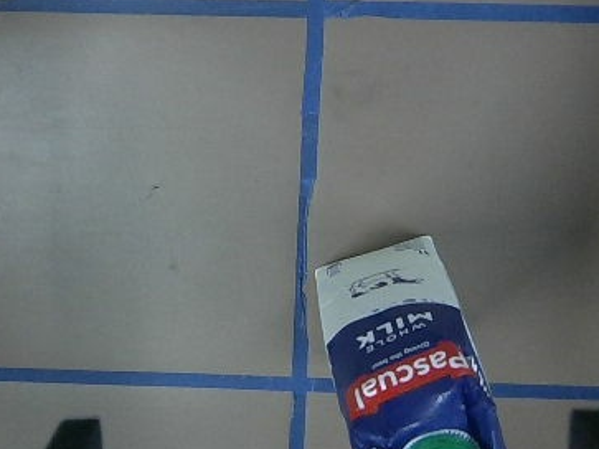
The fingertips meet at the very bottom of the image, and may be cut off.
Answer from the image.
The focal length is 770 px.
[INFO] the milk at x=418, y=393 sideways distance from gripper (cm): right 4.5
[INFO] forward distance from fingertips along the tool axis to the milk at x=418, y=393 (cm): 13.9
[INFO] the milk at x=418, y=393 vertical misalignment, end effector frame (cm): down 5.3
